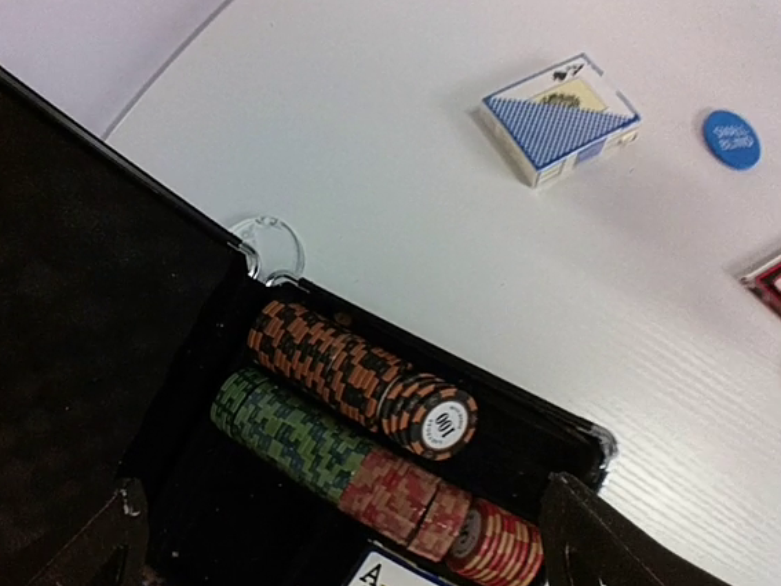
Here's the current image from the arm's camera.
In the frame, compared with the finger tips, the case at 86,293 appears higher.
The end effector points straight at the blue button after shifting 0.28m to the right and 0.07m up.
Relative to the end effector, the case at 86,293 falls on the left.
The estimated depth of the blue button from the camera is 0.25m.
